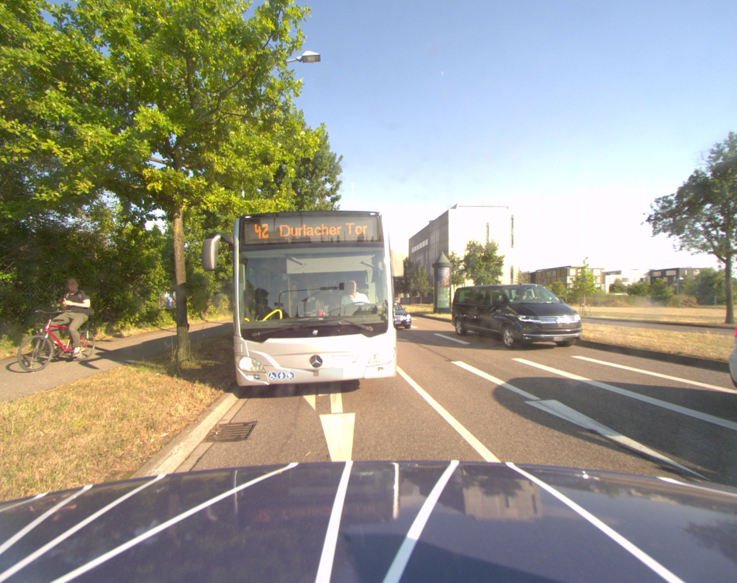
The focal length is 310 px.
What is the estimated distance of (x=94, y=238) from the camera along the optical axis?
9.62m

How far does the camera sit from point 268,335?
451cm

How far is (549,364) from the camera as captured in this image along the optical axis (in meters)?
7.82

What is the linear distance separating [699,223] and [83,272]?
31532mm

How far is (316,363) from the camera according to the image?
4375mm

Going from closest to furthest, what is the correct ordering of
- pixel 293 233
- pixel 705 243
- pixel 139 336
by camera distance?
pixel 293 233
pixel 139 336
pixel 705 243

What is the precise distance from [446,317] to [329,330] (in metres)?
18.2

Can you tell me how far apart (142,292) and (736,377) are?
56.3ft

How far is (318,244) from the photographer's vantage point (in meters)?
4.74

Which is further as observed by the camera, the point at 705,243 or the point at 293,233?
the point at 705,243

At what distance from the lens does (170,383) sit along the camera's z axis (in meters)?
5.46

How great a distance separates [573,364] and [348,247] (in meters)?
6.34

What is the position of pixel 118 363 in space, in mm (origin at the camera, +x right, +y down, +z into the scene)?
(-6148, 1759, 7216)

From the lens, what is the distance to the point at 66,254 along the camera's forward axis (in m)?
8.99

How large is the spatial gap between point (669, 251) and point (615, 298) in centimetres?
4703

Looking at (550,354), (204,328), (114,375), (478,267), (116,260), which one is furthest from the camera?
(478,267)

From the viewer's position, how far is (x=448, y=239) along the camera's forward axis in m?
79.3

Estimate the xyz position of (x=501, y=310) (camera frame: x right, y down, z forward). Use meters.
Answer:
(3.89, 0.58, 9.45)

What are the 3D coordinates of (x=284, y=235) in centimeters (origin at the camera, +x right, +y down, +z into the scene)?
(-129, -84, 468)

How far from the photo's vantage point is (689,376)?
6.48 m

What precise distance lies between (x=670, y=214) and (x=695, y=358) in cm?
1848

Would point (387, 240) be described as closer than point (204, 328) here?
Yes
